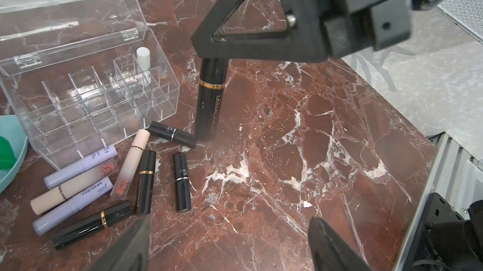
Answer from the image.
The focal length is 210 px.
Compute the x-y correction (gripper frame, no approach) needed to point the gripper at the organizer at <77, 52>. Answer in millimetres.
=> 193 mm to the left, 27 mm up
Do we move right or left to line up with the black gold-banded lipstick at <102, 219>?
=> left
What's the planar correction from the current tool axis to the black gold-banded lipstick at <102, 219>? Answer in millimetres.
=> 145 mm to the left, 129 mm down
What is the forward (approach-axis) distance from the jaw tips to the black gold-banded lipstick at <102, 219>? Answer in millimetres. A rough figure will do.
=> roughly 102 mm
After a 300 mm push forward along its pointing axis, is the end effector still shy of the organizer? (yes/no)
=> no
